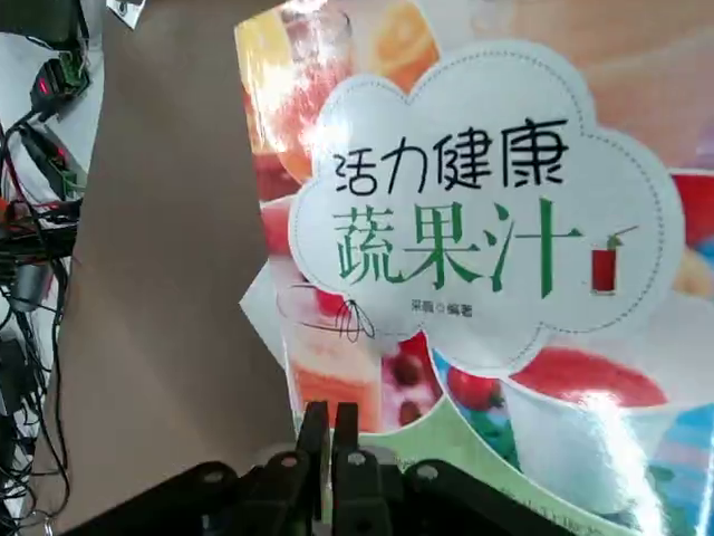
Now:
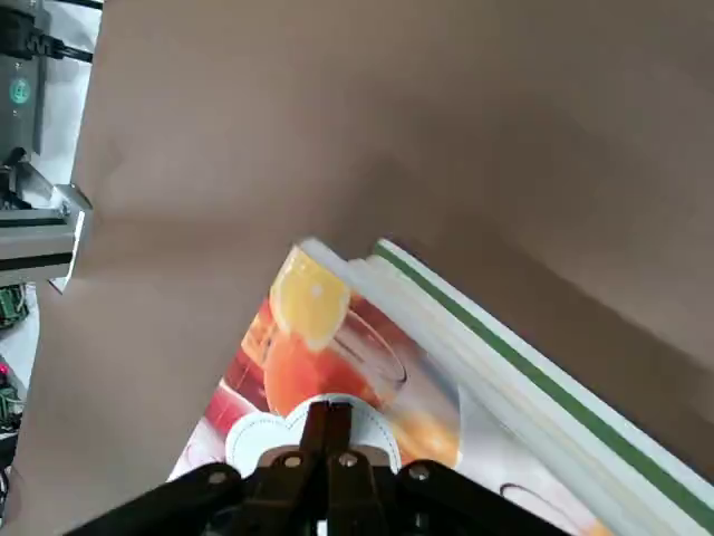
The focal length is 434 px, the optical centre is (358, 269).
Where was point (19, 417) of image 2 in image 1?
[78, 204]
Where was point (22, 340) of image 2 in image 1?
[83, 116]
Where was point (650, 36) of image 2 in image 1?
out of view
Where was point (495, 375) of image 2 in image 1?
out of view
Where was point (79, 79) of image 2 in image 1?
out of view
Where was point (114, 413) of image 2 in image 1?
[185, 175]
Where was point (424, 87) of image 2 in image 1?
out of view
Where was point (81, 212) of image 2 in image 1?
out of view
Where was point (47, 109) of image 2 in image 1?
out of view
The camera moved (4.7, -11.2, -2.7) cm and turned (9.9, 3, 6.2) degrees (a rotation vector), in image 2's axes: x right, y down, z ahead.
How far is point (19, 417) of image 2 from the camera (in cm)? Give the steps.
Same point in image 1: (78, 204)
Lens distortion: small
With the camera's turn undone = (78, 204) rotated by (-9.9, -3, -6.2) degrees = (45, 311)
Disparity in y = 311 − 417 = -106 px
Pixels from centre = 311 − 269 = 42 px
Depth = (focal length × move down − pixels from centre × move ahead) ÷ disparity = (434 × (-11.2) − 42 × (-2.7)) ÷ (-106) = (-4860.8 − (-113.4)) ÷ (-106) = -4747.4 ÷ (-106) = 44.8 cm
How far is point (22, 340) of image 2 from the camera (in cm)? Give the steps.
Same point in image 1: (83, 116)
Lens distortion: small
With the camera's turn undone = (83, 116) rotated by (-9.9, -3, -6.2) degrees = (51, 223)
Disparity in y = 223 − 340 = -117 px
Pixels from centre = 223 − 269 = -46 px
Depth = (focal length × move down − pixels from centre × move ahead) ÷ disparity = (434 × (-11.2) − (-46) × (-2.7)) ÷ (-117) = (-4860.8 − 124.2) ÷ (-117) = -4985 ÷ (-117) = 42.6 cm
